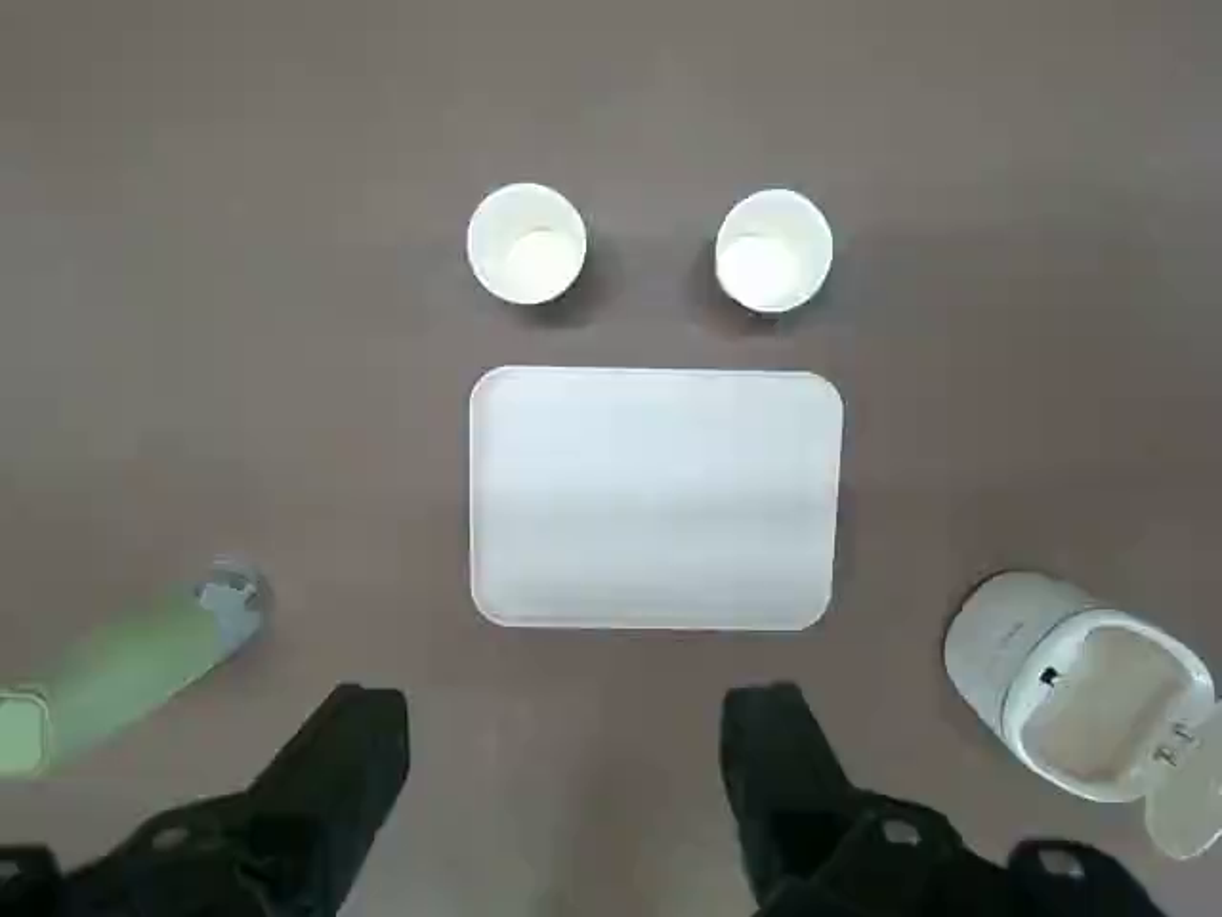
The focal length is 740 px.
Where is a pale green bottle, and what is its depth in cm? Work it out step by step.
Location: (117, 669)
Edge pixels: (102, 629), (150, 712)
Size in pixels = sqrt((150 - 102)^2 + (712 - 629)^2) = 96 px
Real size: about 6.5 cm
Depth = focal length * real size / size in pixels = 740 * 6.5 / 96 = 50.1 cm
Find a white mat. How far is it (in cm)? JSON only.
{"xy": [657, 497], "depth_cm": 61.6}
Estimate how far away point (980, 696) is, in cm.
55.9
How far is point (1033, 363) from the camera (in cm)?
60.5
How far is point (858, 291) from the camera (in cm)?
59.7
